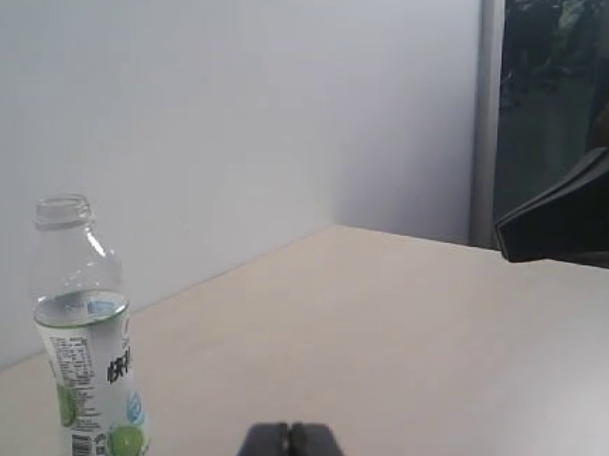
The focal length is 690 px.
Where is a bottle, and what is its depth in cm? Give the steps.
Position in the image: (82, 315)
Opposite edges: (45, 346), (127, 330)
Size in the image = √((127 − 45)² + (346 − 330)²) = 84 px
True size ≈ 5.9 cm
Depth = focal length × true size ÷ size in the image = 690 × 5.9 ÷ 84 = 48.5 cm
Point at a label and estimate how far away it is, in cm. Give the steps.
Position in the image: (101, 407)
Opposite edges: (59, 404), (137, 391)
Size in the image = √((137 − 59)² + (404 − 391)²) = 79 px
True size ≈ 5.9 cm
Depth = focal length × true size ÷ size in the image = 690 × 5.9 ÷ 79 = 51.5 cm
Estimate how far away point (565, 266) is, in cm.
95.4
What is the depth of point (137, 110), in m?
0.817
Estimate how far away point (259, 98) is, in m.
0.973
